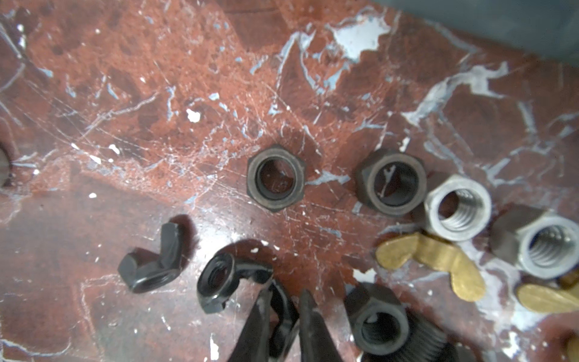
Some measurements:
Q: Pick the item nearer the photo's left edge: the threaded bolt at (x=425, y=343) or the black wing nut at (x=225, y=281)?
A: The black wing nut.
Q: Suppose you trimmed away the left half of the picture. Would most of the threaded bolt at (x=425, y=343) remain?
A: Yes.
